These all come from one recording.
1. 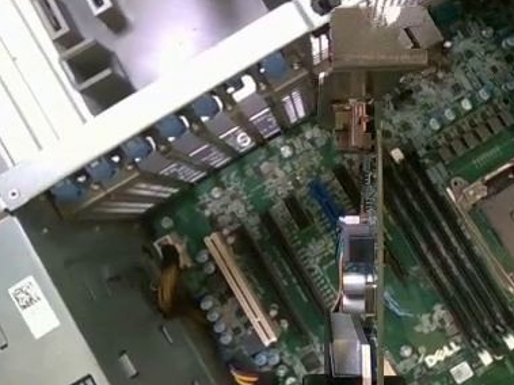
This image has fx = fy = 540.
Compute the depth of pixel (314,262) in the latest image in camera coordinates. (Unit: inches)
14.9 inches
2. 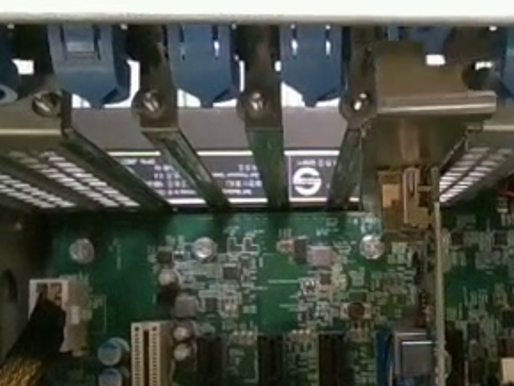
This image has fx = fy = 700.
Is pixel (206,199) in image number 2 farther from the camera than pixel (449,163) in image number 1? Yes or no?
no
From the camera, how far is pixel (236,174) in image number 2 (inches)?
7.6 inches
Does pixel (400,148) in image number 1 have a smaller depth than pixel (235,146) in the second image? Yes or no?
no
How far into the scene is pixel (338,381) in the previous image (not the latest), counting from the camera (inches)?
4.8 inches
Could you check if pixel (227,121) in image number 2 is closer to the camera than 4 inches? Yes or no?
no
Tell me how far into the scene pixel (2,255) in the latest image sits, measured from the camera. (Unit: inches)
9.0 inches
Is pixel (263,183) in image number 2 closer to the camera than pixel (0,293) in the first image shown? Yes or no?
yes
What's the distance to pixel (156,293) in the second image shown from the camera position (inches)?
9.7 inches
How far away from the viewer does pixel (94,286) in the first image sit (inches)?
11.1 inches
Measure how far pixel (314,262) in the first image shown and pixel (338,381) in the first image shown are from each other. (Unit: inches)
10.2 inches
